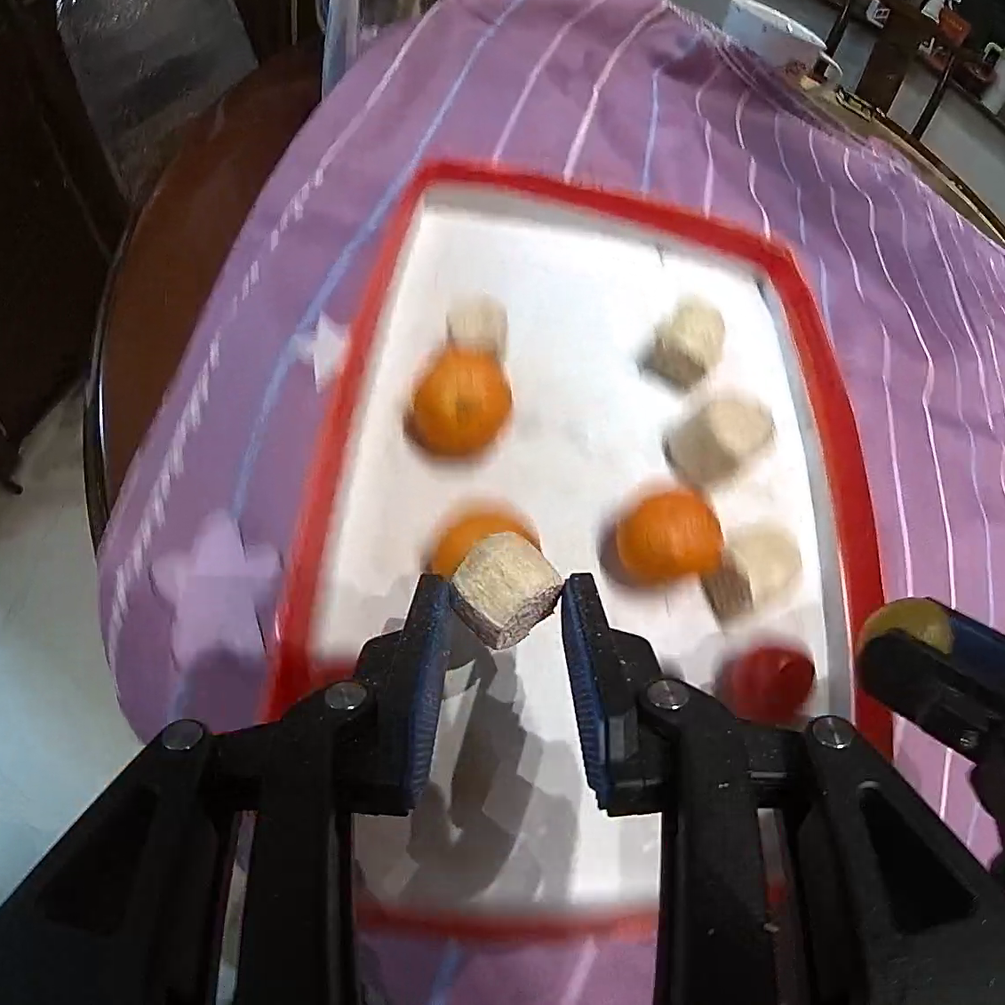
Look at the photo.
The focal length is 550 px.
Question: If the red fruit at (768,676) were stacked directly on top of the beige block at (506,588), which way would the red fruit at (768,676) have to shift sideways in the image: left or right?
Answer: left

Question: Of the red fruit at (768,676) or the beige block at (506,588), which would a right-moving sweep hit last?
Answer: the red fruit

